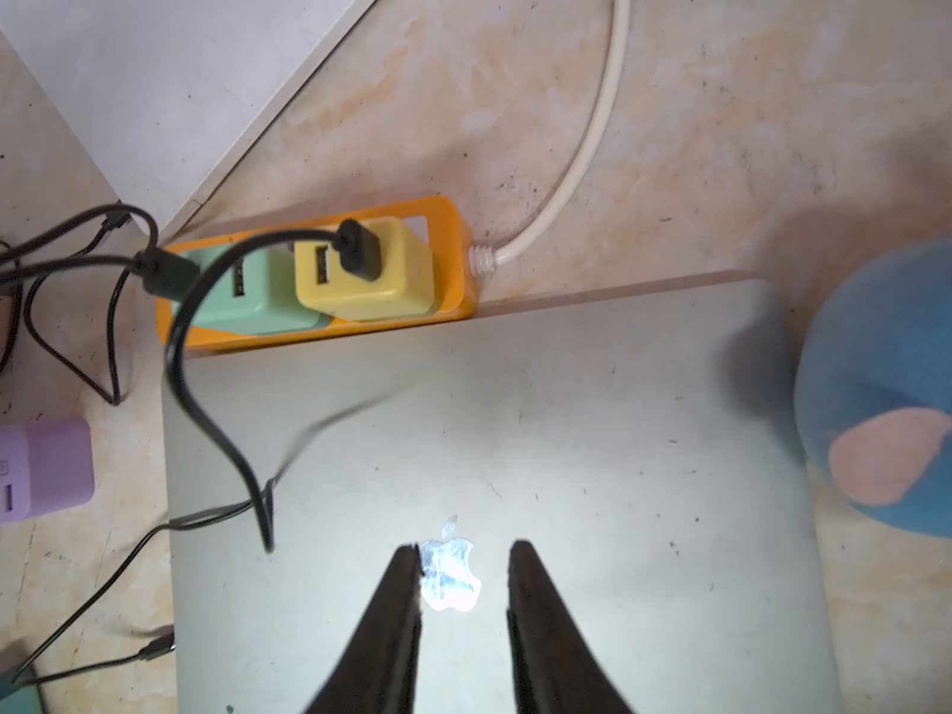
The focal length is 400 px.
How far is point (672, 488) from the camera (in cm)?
16.6
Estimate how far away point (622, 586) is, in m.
0.17
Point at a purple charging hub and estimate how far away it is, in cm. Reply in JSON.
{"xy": [31, 471], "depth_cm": 21.6}
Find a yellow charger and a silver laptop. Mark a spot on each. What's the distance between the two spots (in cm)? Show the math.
Yellow charger: pixel (399, 280), depth ≈ 13.1 cm
Silver laptop: pixel (501, 403), depth ≈ 18.2 cm
Gap across the image ≈ 5.8 cm
Depth gap = 18.2 - 13.1 = 5.1 cm
Straight-line distance = √(gap across the image² + depth gap²) = √(5.8² + 5.1²) = 7.7 cm
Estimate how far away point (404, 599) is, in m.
0.08
